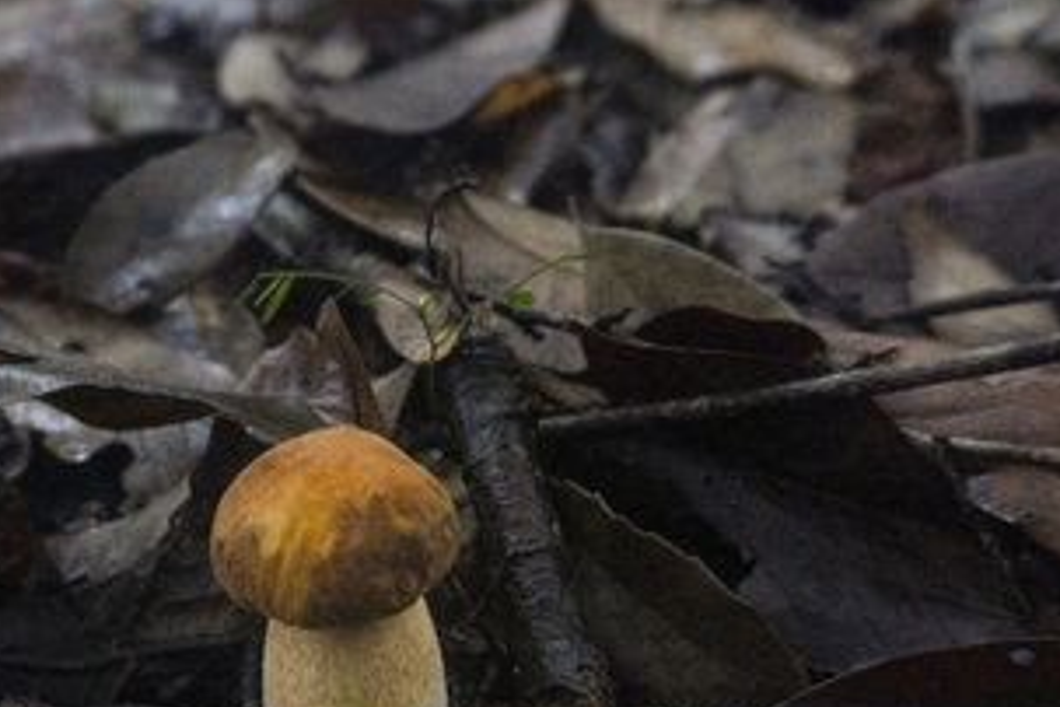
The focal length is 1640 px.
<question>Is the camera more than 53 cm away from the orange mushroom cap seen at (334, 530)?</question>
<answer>No</answer>
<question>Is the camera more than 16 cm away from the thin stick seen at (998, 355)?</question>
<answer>Yes</answer>
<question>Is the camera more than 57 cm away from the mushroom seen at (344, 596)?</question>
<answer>No</answer>
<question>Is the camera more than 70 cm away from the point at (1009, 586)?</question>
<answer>No</answer>
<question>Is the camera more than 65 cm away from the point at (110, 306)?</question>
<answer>No</answer>
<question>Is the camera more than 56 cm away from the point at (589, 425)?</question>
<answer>No</answer>
